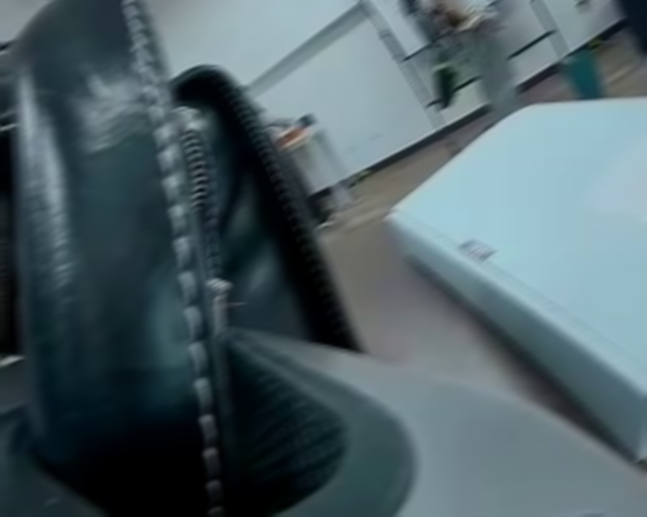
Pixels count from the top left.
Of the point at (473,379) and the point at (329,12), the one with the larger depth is the point at (329,12).
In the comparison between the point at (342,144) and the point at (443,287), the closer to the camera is the point at (443,287).
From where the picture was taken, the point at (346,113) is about 315 centimetres away.
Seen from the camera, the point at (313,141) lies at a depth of 299 centimetres.
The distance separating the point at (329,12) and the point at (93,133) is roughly 328 centimetres.
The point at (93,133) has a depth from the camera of 7 centimetres.
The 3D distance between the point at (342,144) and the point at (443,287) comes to 322 centimetres.
